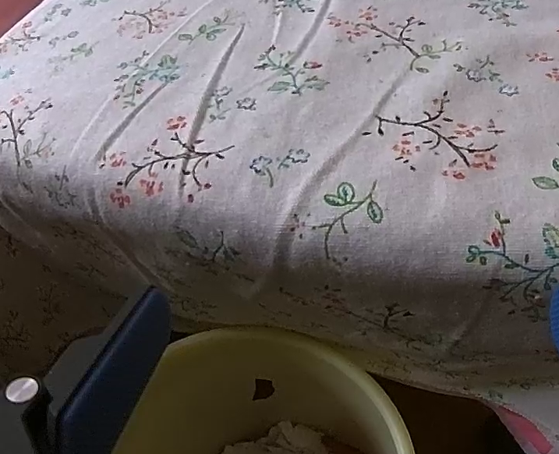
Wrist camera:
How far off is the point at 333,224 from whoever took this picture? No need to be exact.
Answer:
Roughly 17 cm.
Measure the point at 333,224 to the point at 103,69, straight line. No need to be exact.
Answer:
17 cm or so.
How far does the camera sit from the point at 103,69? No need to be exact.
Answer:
Depth: 25 cm.
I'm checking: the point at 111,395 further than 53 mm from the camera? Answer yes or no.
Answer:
Yes.
